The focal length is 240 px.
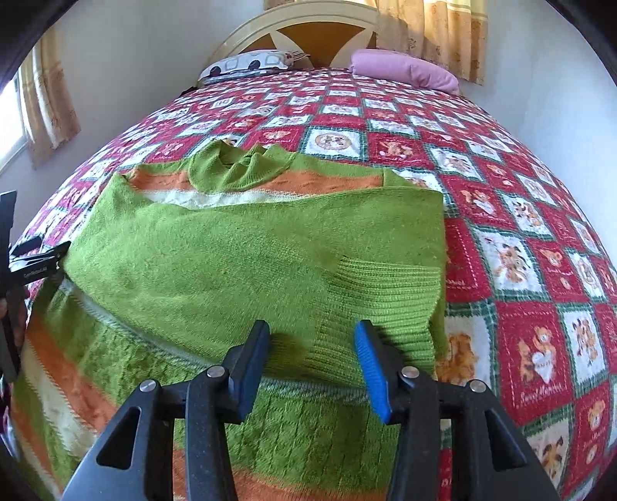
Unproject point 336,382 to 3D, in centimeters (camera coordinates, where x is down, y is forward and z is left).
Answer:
(5.4, 10.0, -1.2)

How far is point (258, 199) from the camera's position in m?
0.208

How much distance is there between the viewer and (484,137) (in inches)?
15.30

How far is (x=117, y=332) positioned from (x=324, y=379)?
14.2 cm

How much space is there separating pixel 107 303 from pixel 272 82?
991mm

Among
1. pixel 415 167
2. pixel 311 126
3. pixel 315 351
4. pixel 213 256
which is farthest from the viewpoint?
pixel 311 126

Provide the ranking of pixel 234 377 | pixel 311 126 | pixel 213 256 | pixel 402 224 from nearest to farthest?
pixel 234 377
pixel 213 256
pixel 402 224
pixel 311 126

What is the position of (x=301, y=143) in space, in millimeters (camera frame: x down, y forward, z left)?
(-170, 300, 12)

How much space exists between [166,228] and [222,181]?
96 millimetres

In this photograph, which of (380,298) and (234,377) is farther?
(380,298)

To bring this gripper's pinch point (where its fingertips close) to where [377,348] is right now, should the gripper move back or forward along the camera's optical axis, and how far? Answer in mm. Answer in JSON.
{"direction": "back", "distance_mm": 42}

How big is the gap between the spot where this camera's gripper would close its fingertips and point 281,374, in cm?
3.3

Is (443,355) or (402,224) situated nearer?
(443,355)

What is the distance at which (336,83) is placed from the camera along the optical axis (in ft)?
2.184

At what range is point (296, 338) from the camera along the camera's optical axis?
4.30 inches

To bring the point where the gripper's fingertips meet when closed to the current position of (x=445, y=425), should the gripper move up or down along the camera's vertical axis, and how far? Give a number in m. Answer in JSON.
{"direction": "down", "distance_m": 0.046}

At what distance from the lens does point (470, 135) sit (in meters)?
0.383

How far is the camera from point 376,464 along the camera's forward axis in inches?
2.96

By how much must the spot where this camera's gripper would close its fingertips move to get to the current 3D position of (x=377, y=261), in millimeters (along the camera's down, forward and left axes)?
(-39, 9, -39)

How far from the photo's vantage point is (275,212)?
0.581 ft

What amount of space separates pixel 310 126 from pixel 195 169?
201mm

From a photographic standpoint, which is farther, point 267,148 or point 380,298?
point 267,148

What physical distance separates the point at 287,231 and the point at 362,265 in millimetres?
53

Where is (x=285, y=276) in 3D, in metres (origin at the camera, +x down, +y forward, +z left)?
(0.006, 0.128, 0.013)

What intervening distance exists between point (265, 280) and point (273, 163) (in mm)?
175

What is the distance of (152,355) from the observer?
0.112 m

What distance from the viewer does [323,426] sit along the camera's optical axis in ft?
0.292
